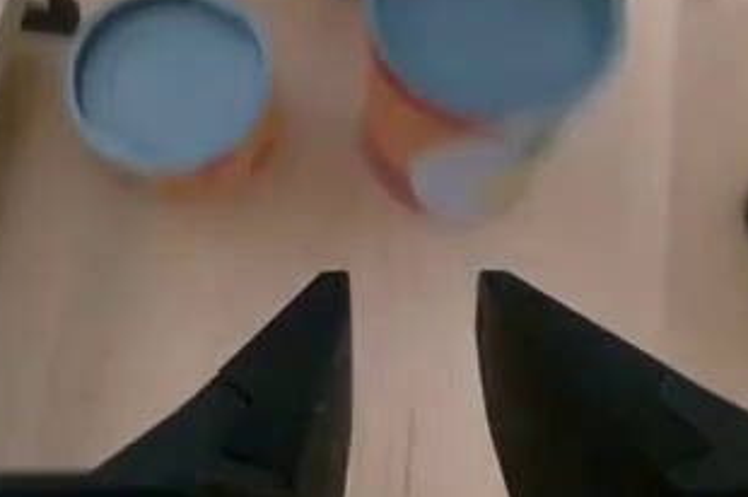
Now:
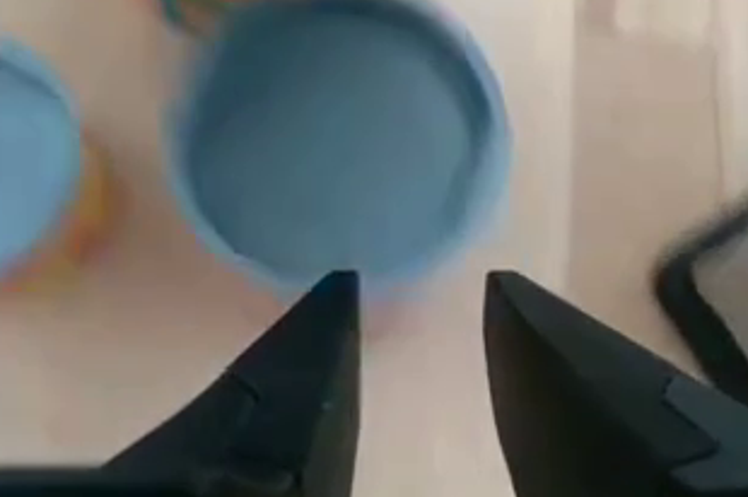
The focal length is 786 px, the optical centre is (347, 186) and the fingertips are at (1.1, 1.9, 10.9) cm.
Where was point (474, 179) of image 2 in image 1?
[592, 77]
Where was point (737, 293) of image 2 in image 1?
out of view
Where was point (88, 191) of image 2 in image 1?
[269, 115]
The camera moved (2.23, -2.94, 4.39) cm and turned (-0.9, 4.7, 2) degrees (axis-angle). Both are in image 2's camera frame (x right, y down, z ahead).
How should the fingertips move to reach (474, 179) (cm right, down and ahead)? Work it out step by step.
Match in image 1: (592, 77)
Lens distortion: small
Corrected for the turn = (592, 77) rotated by (0.9, -4.7, -2) degrees = (519, 60)
Parallax in y = 60 - 179 = -119 px
Pixels from centre = 60 - 186 = -126 px
Depth = (focal length * move down - pixels from centre * move ahead) / parallax = (786 * (-2.94) - (-126) * 4.39) / (-119) = (-2310.84 - (-553.14)) / (-119) = -1757.7 / (-119) = 14.8 cm
Right of the camera = (x - centre x) * depth / focal length = (474 - 347) * 14.8 / 786 = 2.4 cm
Down from the camera = (y - centre y) * depth / focal length = (179 - 186) * 14.8 / 786 = -0.1 cm
From the fingertips = (right, down, depth) - fingertips = (2.4, -0.1, 14.8) - (1.1, 1.9, 10.9) = (1.3, -2.0, 3.9) cm
If I closed now, would that point be between the fingertips? no
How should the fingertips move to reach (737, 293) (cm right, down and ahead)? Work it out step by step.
Match in image 1: out of view, so can't triangulate
Estimated depth: about 20.7 cm
Right of the camera = (x - centre x) * depth / focal length = (737 - 347) * 20.7 / 786 = 10.3 cm
Down from the camera = (y - centre y) * depth / focal length = (293 - 186) * 20.7 / 786 = 2.8 cm
From the fingertips = (right, down, depth) - fingertips = (10.3, 2.8, 20.7) - (1.1, 1.9, 10.9) = (9.2, 0.9, 9.8) cm
If I closed now, would that point be between the fingertips? no
